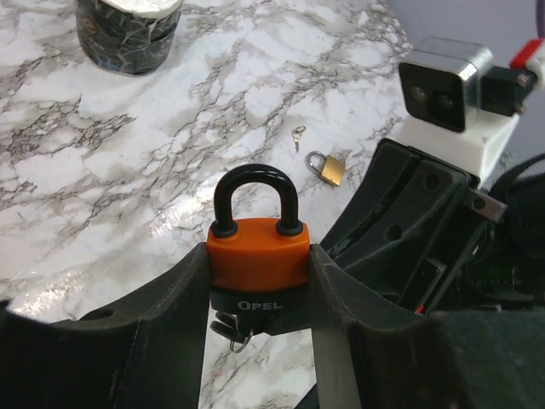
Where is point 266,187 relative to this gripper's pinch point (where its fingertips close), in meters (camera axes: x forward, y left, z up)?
(0.282, 0.005, 0.046)

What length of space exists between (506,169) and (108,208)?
29.15 inches

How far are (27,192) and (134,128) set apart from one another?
0.124 meters

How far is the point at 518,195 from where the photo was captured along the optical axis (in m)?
0.215

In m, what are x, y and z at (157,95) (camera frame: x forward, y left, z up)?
(0.395, 0.140, 0.134)

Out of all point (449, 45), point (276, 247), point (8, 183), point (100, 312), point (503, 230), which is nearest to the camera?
point (100, 312)

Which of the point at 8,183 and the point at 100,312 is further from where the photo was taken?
the point at 8,183

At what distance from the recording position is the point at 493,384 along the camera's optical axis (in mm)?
30

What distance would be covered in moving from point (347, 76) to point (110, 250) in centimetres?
44.1

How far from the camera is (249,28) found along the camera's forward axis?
0.480 m

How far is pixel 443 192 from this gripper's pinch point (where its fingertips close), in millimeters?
96

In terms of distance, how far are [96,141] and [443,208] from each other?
1.110 feet

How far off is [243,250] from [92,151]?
294 mm

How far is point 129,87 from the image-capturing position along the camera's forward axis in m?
0.383

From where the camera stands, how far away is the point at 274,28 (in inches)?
19.77

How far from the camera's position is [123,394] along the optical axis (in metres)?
0.064

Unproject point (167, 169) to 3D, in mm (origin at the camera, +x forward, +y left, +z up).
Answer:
(380, 123, 45)

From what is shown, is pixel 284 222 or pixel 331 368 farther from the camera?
pixel 284 222

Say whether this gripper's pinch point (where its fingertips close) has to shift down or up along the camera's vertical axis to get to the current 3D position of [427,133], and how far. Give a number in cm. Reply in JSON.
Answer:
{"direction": "up", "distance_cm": 6.4}

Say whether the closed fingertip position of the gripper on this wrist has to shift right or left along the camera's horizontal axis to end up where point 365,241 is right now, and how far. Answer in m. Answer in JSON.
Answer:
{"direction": "right", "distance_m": 0.055}

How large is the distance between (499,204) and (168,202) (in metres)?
0.310

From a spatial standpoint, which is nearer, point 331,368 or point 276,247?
point 331,368

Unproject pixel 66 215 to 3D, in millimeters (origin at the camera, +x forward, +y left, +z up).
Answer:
(325, 205, -6)

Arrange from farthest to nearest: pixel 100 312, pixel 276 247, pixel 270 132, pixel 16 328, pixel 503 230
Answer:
pixel 270 132 → pixel 503 230 → pixel 276 247 → pixel 100 312 → pixel 16 328

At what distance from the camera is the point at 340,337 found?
73mm

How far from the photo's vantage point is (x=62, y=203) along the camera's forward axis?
1.068ft

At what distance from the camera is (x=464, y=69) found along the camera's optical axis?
0.520 feet
